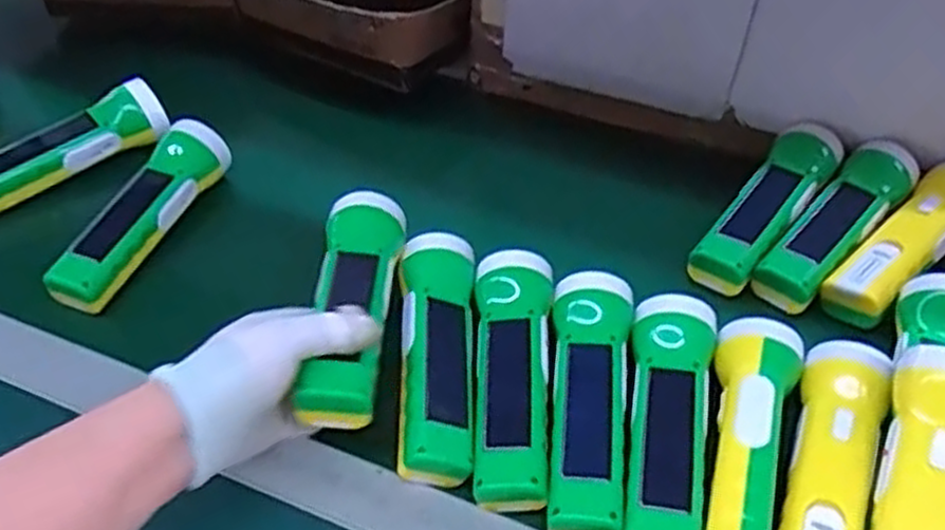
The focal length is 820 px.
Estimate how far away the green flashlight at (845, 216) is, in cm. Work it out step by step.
Opposite edges: (901, 146), (769, 303)
True span ≈ 15.3 cm
Apparent span = √((901 - 769)² + (303 - 146)²) = 205 px
Distance from the camera = focal length · true span / apparent span = 820 · 15.3 / 205 = 61.2 cm
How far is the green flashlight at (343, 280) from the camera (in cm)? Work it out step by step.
Opposite edges: (370, 190), (327, 428)
True span ≈ 14.9 cm
Apparent span = √((370 - 327)² + (428 - 190)²) = 242 px
Distance from the camera = focal length · true span / apparent span = 820 · 14.9 / 242 = 50.5 cm
